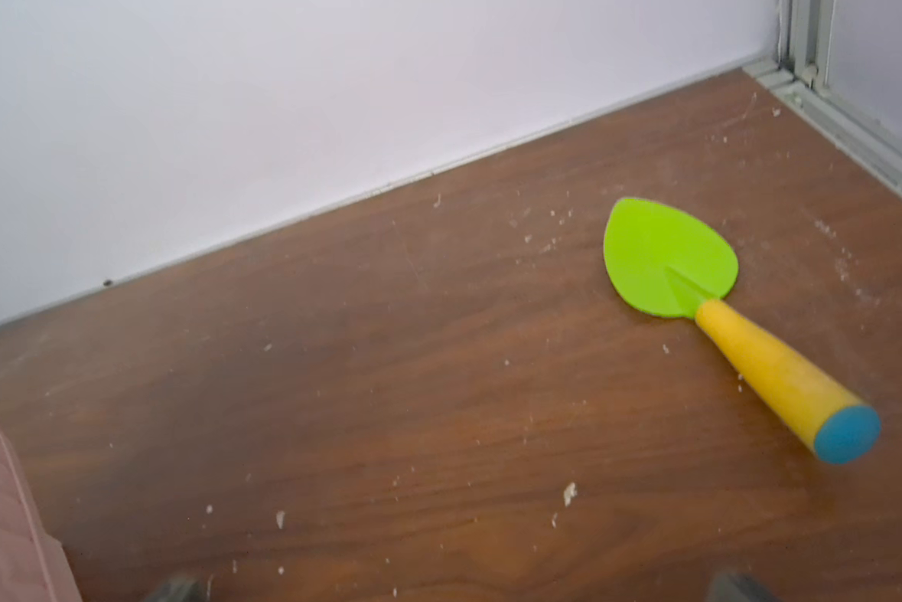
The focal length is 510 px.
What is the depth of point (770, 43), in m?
0.494
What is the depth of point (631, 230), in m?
0.365
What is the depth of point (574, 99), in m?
0.534
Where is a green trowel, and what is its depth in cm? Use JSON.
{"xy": [718, 305], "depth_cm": 28.9}
